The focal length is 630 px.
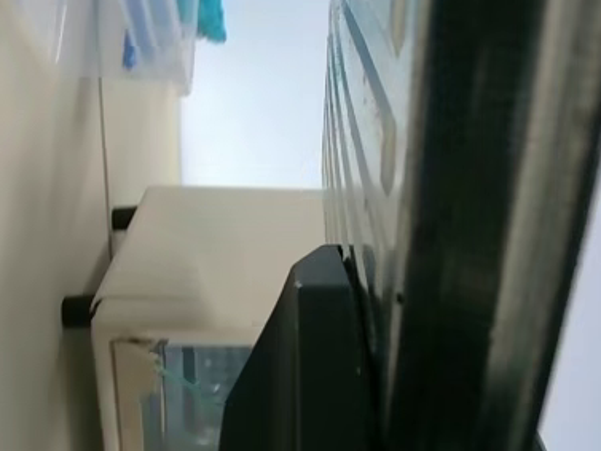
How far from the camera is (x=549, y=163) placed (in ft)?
0.170

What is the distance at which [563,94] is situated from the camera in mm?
50

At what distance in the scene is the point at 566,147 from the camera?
0.168 ft

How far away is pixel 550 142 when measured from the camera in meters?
0.051

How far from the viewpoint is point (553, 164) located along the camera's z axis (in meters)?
0.052

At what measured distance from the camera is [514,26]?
49mm

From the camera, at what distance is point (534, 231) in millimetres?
54

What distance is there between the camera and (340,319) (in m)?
0.069

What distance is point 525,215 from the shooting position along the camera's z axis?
0.053 meters
